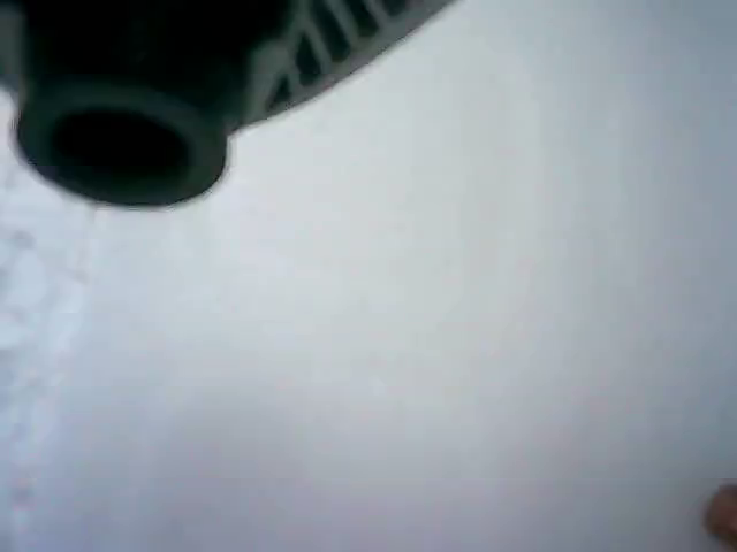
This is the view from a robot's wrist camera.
- Estimate, in the real 3D scene, the distance from the surface at x=637, y=83 to the surface at x=589, y=68.
- 17 millimetres.
- Estimate, in the real 3D scene, the distance from the surface at x=618, y=76 to the surface at x=656, y=98.
- 16 millimetres.
- Estimate, in the real 3D scene, the distance from the surface at x=673, y=99 to the surface at x=613, y=309.
- 78 millimetres.
- How far away from the viewer does the surface at x=637, y=83 sit?
- 176 millimetres.
- What's the depth of the surface at x=618, y=76 in this frame?
- 176 millimetres.
- Can you tell how far the surface at x=613, y=309 is from the camera?
- 201 millimetres.
- Work out how far the surface at x=589, y=68 is from the camera's viewpoint.
- 175 millimetres.
